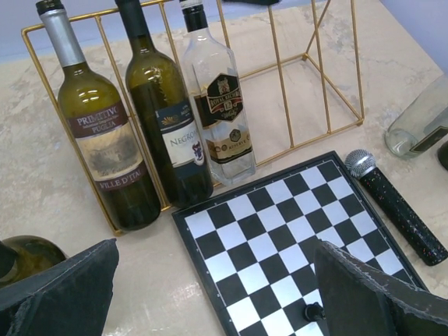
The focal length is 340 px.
The black-and-white chessboard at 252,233: how far in front of the fingers, along the direction the hand points? -> Something like 21.3 cm.
Distance from the jaw tips to the bottle at 91,105 along the approach axis? -> Around 25.2 cm to go.
The black-and-white chessboard sideways from the fingers: how far? -> 3.7 cm to the right, more or less.
Looking at the image, how far left or right of the fingertips is the bottle at 91,105? -> Close to 15.7 cm to the left.
